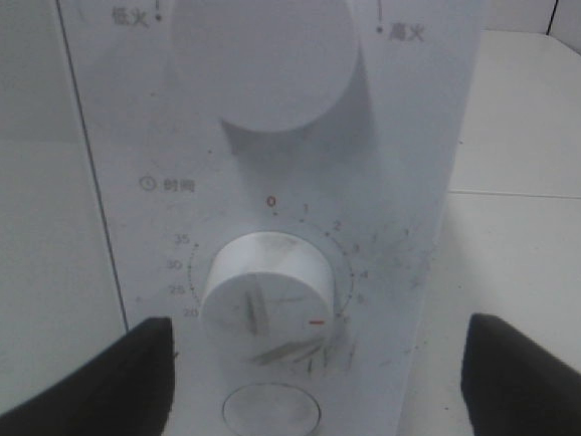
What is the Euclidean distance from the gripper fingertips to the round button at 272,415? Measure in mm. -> Something like 79 millimeters.
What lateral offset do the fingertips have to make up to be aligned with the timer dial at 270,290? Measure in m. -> It comes to 0.013 meters left.
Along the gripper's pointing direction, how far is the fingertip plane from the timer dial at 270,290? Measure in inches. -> Approximately 0.6 inches.
